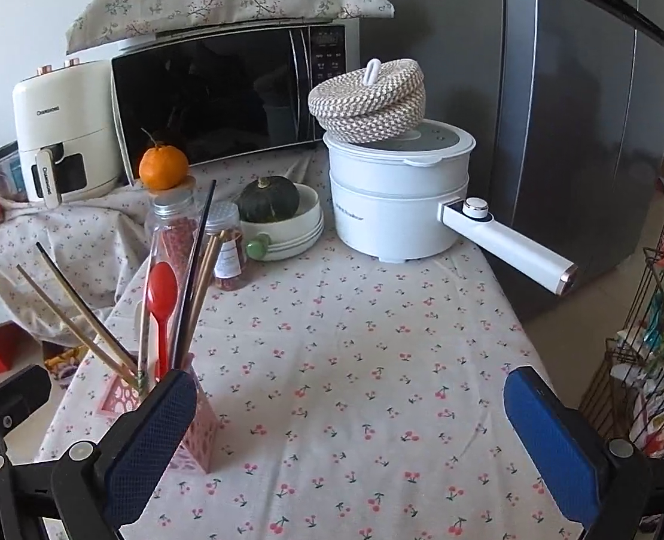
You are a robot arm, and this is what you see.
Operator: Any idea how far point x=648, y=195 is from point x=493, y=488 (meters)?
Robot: 1.154m
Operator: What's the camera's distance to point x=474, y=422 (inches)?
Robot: 13.1in
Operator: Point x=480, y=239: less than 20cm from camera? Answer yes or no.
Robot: no
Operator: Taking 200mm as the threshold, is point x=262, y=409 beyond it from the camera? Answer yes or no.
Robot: yes
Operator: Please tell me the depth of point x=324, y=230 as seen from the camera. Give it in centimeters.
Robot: 66.0cm
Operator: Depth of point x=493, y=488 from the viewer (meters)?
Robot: 0.266m
